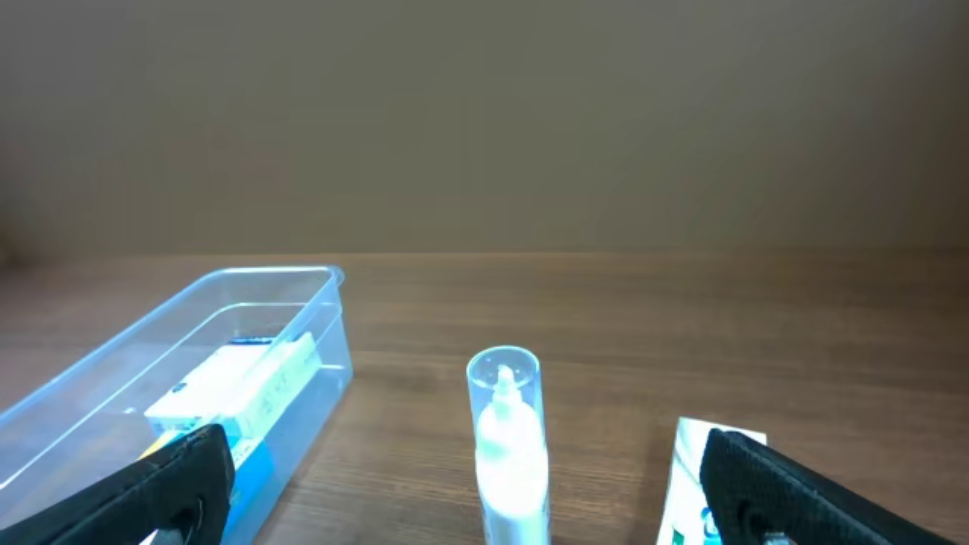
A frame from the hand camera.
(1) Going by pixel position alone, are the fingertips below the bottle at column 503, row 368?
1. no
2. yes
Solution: 2.
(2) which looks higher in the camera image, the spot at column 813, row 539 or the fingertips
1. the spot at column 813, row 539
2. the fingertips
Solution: 2.
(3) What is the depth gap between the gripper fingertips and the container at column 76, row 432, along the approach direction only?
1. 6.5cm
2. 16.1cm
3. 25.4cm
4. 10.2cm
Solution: 2.
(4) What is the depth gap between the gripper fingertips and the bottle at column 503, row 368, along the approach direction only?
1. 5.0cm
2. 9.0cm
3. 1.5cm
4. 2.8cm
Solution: 2.
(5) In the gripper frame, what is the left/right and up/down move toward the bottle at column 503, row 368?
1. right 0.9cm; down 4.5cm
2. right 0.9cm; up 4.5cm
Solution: 1.
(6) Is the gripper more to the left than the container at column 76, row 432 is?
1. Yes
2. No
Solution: 2.
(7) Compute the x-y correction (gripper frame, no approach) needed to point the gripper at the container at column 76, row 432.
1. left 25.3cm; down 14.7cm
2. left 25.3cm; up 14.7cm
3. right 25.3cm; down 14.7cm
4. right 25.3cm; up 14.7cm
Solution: 1.
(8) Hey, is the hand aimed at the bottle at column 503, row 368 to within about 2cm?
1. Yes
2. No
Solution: 2.
